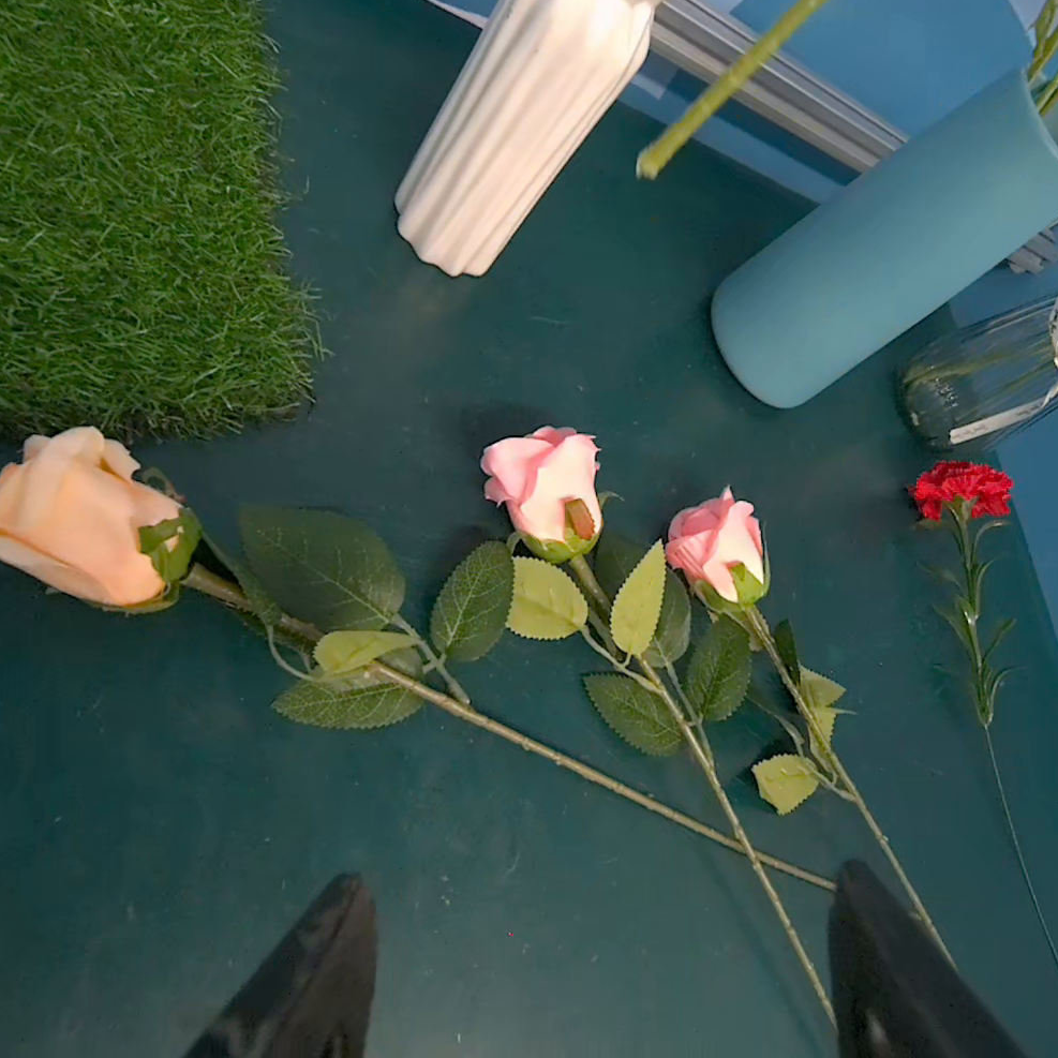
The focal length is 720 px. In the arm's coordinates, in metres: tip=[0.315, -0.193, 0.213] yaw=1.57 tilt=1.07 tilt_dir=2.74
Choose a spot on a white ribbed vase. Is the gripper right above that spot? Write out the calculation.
White ribbed vase: at (547, 59)
Where the gripper would land: (258, 868)
Offset right in the image ≈ 0.021 m
Offset up in the image ≈ 0.250 m
Image right, in the arm's axes = (cos(yaw), sin(yaw)) = (cos(1.57), sin(1.57)) = (0.001, 1.000)
Image up, in the arm's axes = (-sin(yaw), cos(yaw)) = (-1.000, 0.001)
Move = offset right × image right + offset up × image up = 0.021 × (0.001, 1.000) + 0.250 × (-1.000, 0.001) = (-0.250, 0.021) m
New position = tip + move = (0.315, -0.193) + (-0.250, 0.021) = (0.065, -0.172) m
Length of the move = √((-0.250)² + 0.021²) = 0.251 m
Lined up (within 0.02 m)? 0.251 ≥ 0.02, so no
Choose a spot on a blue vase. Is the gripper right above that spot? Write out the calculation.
Blue vase: at (900, 240)
Where the gripper would land: (258, 868)
Offset right in the image ≈ 0.237 m
Offset up in the image ≈ 0.278 m
Image right, in the arm's axes = (cos(yaw), sin(yaw)) = (cos(1.57), sin(1.57)) = (0.001, 1.000)
Image up, in the arm's axes = (-sin(yaw), cos(yaw)) = (-1.000, 0.001)
Move = offset right × image right + offset up × image up = 0.237 × (0.001, 1.000) + 0.278 × (-1.000, 0.001) = (-0.278, 0.237) m
New position = tip + move = (0.315, -0.193) + (-0.278, 0.237) = (0.037, 0.044) m
Length of the move = √((-0.278)² + 0.237²) = 0.365 m
Lined up (within 0.02 m)? 0.365 ≥ 0.02, so no
